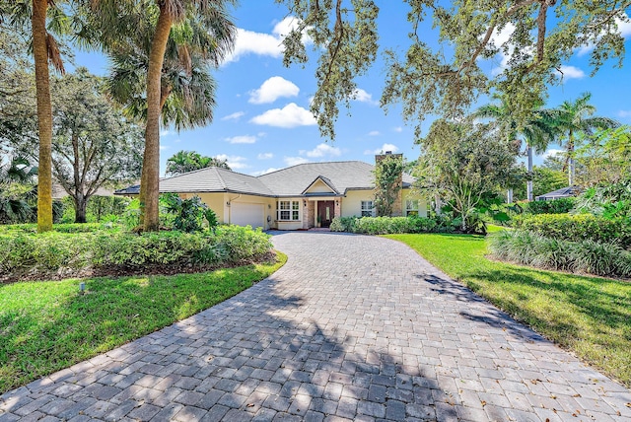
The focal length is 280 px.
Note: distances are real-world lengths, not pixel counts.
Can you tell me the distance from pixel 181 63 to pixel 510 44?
10.6 m

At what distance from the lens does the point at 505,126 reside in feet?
40.1

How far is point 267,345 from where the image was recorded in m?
3.82

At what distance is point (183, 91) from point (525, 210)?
84.6 ft

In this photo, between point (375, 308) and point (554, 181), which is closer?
point (375, 308)

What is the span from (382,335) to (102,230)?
9204 mm

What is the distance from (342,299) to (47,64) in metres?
11.4

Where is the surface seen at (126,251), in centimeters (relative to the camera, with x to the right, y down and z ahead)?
(-493, 107, 729)

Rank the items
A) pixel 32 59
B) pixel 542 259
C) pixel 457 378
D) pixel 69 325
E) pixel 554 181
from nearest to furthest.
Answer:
1. pixel 457 378
2. pixel 69 325
3. pixel 542 259
4. pixel 32 59
5. pixel 554 181

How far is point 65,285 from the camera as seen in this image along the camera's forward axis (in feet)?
20.0

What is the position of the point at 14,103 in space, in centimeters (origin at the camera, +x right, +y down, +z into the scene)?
(-1392, -499, 1290)

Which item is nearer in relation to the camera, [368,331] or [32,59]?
[368,331]

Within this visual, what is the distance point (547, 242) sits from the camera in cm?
868

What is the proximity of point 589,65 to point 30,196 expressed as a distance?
26.5 m

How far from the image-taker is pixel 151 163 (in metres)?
8.55

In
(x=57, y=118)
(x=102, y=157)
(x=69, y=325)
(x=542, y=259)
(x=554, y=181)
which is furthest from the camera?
(x=554, y=181)

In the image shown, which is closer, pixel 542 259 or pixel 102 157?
pixel 542 259

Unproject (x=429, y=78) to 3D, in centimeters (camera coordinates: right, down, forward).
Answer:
(371, -432, 909)

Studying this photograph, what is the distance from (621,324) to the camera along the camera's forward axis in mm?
4340

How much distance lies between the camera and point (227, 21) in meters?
9.96

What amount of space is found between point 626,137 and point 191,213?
13.6m

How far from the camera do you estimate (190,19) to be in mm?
9312

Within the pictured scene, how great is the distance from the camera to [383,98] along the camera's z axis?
31.6 ft
